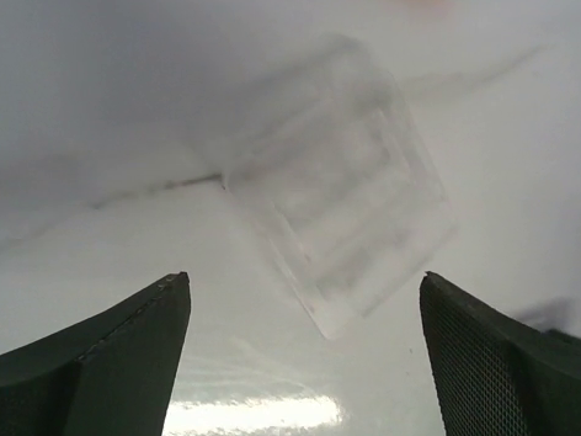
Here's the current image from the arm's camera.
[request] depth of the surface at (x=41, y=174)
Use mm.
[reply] 168 mm
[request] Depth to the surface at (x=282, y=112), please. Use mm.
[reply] 201 mm
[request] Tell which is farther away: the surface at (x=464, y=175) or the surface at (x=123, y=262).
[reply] the surface at (x=464, y=175)
